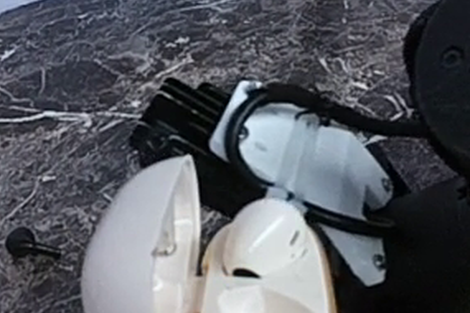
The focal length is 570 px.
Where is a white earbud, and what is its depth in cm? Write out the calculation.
Location: (266, 239)
Opposite edges: (228, 235), (307, 239)
Size in pixels = √((307 − 228)² + (239 − 235)²) = 79 px
Real size ≈ 1.5 cm
Depth = focal length × real size ÷ size in pixels = 570 × 1.5 ÷ 79 = 10.8 cm
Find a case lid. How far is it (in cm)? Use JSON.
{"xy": [142, 252], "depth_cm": 7.7}
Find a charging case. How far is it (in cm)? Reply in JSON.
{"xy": [256, 305], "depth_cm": 8.9}
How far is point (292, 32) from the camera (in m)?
0.542
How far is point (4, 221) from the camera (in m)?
0.301
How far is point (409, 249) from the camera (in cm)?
17.7
